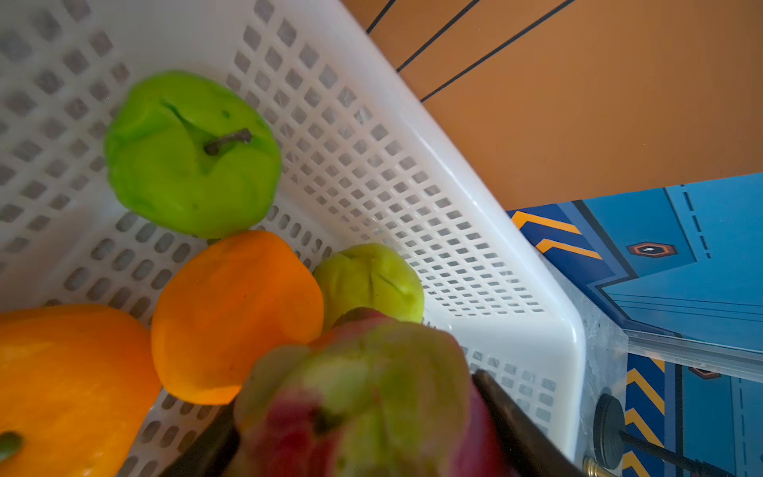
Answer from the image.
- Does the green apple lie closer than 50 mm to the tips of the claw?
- No
